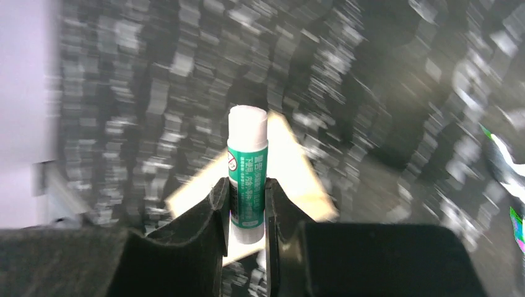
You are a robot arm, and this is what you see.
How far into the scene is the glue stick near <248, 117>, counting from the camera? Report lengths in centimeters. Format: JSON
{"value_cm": 12}
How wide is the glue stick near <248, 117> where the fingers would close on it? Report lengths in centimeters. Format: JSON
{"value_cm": 2}
